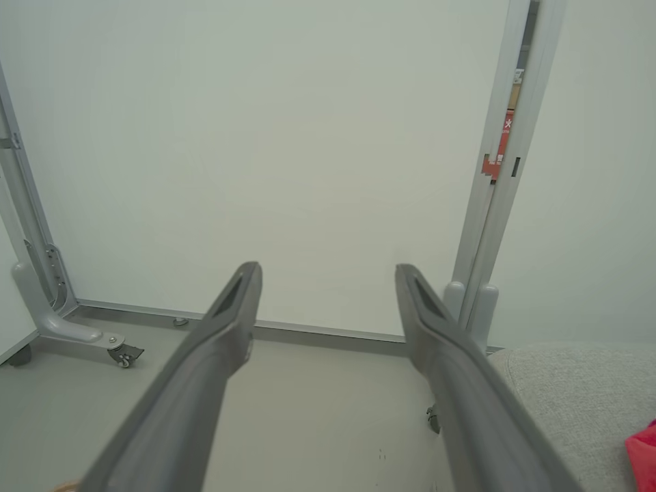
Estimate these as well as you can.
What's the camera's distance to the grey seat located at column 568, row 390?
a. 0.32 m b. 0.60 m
a
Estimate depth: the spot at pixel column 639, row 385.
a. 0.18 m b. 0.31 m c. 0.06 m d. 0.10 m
b
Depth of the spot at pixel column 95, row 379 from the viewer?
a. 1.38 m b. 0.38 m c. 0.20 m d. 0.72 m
d
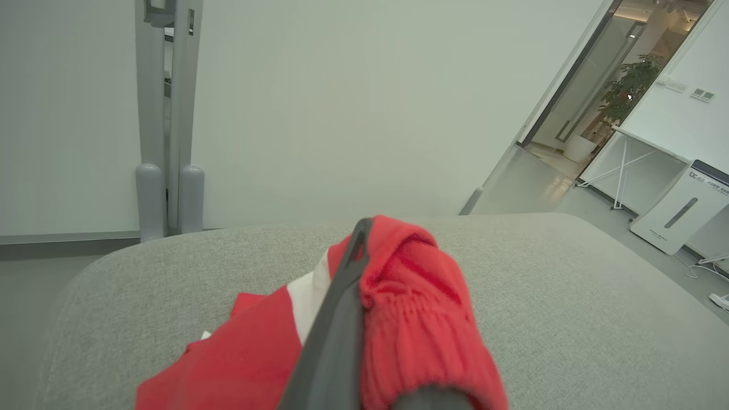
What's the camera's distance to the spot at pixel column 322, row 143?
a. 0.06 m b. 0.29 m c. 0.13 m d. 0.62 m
d
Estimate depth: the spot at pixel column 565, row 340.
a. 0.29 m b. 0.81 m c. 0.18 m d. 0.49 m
a
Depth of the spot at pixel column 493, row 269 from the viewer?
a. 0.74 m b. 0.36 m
b
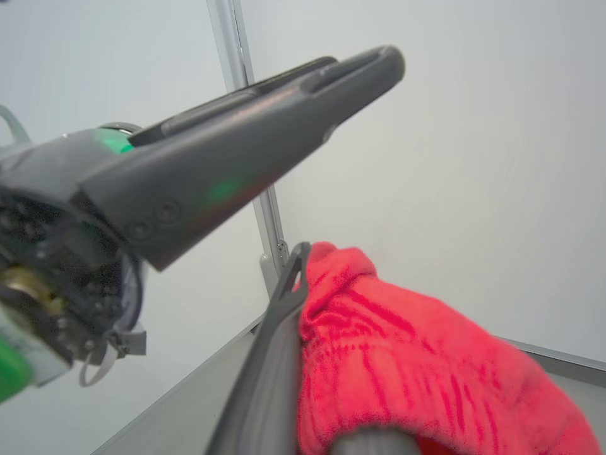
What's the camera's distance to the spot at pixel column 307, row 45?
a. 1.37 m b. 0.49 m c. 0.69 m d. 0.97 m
c
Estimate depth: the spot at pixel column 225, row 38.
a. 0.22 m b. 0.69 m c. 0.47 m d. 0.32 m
b
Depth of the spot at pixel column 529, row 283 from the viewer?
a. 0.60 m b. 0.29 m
a
